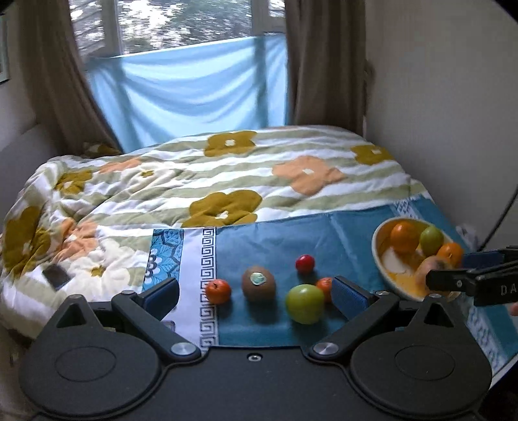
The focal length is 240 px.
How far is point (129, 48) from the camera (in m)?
1.093
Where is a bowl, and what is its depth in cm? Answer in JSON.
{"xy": [398, 269], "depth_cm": 36.2}
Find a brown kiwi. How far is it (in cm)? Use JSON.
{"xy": [258, 282], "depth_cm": 33.4}
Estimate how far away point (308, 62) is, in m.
1.188
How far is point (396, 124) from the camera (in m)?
1.118
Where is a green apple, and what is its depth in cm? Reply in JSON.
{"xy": [304, 300], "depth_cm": 29.8}
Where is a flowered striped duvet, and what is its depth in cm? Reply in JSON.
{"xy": [85, 215], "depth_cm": 85.8}
